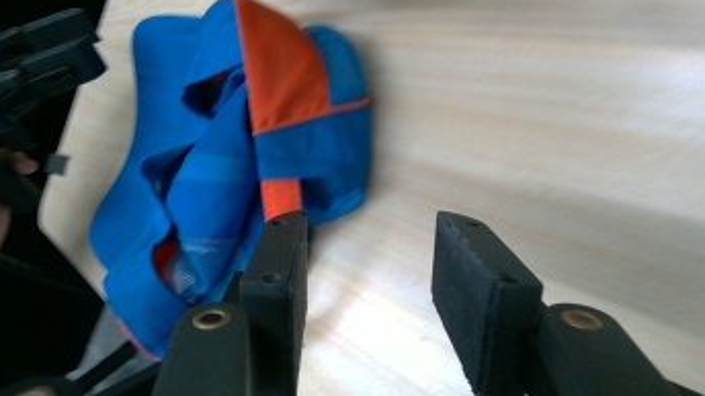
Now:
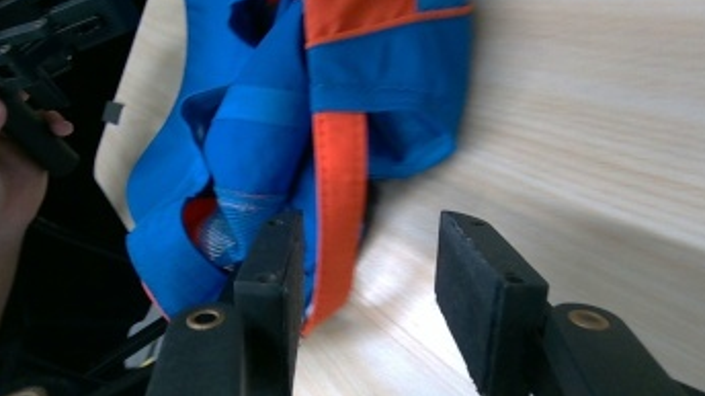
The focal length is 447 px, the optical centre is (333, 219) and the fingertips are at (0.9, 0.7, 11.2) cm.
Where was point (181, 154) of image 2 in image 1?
[140, 205]
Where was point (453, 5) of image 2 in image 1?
[356, 98]
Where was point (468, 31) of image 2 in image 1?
[368, 116]
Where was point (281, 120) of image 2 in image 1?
[233, 179]
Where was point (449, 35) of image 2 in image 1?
[354, 121]
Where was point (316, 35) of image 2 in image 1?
[260, 125]
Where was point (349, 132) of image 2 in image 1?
[288, 192]
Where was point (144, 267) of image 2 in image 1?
[121, 305]
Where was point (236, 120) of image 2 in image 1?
[196, 180]
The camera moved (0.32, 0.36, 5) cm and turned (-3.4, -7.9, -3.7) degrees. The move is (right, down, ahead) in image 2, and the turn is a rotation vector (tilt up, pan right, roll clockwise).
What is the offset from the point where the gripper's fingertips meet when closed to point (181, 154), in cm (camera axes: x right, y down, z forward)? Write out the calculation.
Match in image 1: (140, 205)
Lens distortion: small
With the camera's turn undone = (140, 205) rotated by (3.4, 7.9, 3.7) degrees = (211, 170)
Shift in x = 211 − 181 = 30 px
Pixels from centre = 211 − 333 = -122 px
Depth = (focal length × move right − pixels from centre × move ahead) ÷ shift = (447 × 0.32 − (-122) × 5) ÷ 30 = (143.04 − (-610)) ÷ 30 = 753.04 ÷ 30 = 25.1 cm
Right of the camera = (x − centre x) × depth ÷ focal length = (181 − 333) × 25.1 ÷ 447 = -8.5 cm
Down from the camera = (y − centre y) × depth ÷ focal length = (154 − 219) × 25.1 ÷ 447 = -3.6 cm
From the fingertips = (right, down, depth) − fingertips = (-8.5, -3.6, 25.1) − (0.9, 0.7, 11.2) = (-9.4, -4.3, 13.9) cm
Would closing now pinch that exact spot? no
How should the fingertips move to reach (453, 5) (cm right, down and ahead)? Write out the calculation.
Match in image 1: (356, 98)
Lens distortion: small
With the camera's turn undone = (356, 98) rotated by (3.4, 7.9, 3.7) degrees = (429, 70)
Shift in y = 70 − 5 = 65 px
Pixels from centre = 70 − 219 = -149 px
Depth = (focal length × move down − pixels from centre × move ahead) ÷ shift = (447 × 0.36 − (-149) × 5) ÷ 65 = (160.92 − (-745)) ÷ 65 = 905.92 ÷ 65 = 13.9 cm
Right of the camera = (x − centre x) × depth ÷ focal length = (453 − 333) × 13.9 ÷ 447 = 3.7 cm
Down from the camera = (y − centre y) × depth ÷ focal length = (5 − 219) × 13.9 ÷ 447 = -6.7 cm
From the fingertips = (right, down, depth) − fingertips = (3.7, -6.7, 13.9) − (0.9, 0.7, 11.2) = (2.8, -7.4, 2.7) cm
Would closing now pinch that exact spot? no
